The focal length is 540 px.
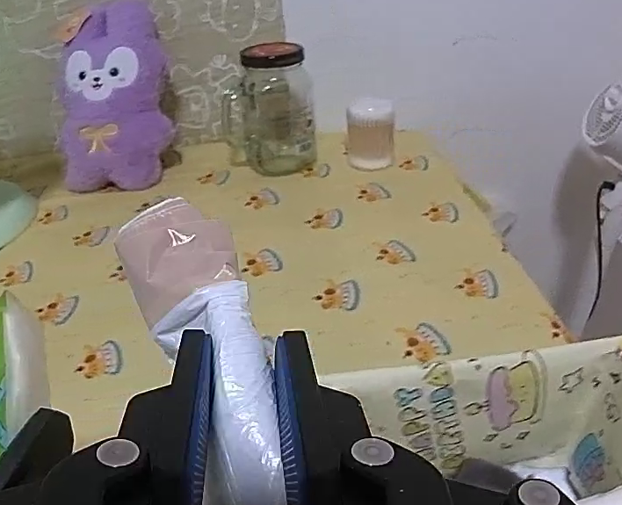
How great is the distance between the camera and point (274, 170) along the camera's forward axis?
0.615 meters

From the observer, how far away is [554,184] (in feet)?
2.690

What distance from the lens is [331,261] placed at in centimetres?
47.2

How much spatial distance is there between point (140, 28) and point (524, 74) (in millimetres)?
529

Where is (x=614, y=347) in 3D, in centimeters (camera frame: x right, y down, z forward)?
(15.1, 4.9, 23.6)

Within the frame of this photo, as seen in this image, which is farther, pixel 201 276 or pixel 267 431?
pixel 201 276

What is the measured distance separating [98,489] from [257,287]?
1.242 ft

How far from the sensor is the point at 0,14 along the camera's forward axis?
1.829ft

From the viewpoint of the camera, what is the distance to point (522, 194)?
0.820 m

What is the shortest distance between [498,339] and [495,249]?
0.401 ft

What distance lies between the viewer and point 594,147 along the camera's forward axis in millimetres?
630

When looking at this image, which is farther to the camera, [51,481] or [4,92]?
[4,92]

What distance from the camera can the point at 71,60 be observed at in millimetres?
556

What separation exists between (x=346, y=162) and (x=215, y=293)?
0.531m

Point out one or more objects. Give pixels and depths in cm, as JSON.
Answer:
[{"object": "patterned fabric bin", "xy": [597, 419], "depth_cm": 24.6}, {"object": "purple plush rabbit", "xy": [110, 98], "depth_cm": 55.2}]

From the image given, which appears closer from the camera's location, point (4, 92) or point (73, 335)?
point (73, 335)

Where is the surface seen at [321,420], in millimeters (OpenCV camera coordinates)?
(2, 29, 91)

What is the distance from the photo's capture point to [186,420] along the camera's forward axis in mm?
87
